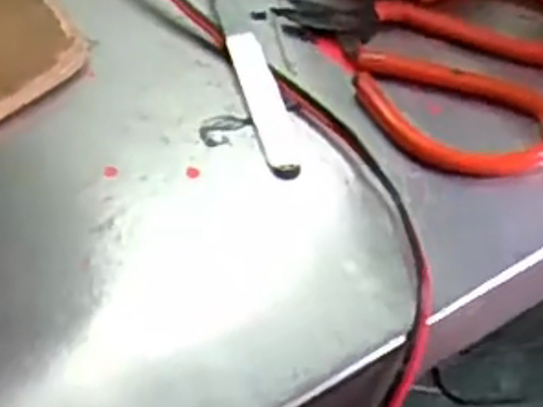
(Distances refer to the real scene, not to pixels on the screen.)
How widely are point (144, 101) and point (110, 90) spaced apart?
13mm

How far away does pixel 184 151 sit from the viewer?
1.086ft

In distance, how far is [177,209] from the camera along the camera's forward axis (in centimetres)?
32.6

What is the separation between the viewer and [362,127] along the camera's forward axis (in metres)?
0.337

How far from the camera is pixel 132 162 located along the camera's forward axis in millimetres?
329

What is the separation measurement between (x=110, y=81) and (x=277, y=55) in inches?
2.31

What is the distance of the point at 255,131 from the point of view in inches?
13.20

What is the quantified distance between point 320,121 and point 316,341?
71 mm

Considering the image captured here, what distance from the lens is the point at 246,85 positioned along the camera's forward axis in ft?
1.122

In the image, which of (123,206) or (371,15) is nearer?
(123,206)

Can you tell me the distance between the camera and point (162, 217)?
32.7 centimetres

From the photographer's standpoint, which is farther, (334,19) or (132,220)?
(334,19)

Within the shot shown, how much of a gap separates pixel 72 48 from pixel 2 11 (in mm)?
34

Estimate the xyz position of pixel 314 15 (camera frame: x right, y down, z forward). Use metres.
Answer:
(0.015, -0.067, 0.366)

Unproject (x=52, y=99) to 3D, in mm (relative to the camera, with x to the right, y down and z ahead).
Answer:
(-74, -35, 345)

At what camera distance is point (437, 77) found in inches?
13.34

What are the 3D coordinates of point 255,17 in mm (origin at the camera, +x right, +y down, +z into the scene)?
(-6, -66, 366)

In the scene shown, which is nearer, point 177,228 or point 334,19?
point 177,228

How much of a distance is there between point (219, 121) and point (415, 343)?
0.099 meters

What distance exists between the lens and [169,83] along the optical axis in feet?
1.158

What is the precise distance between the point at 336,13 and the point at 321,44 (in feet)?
0.044
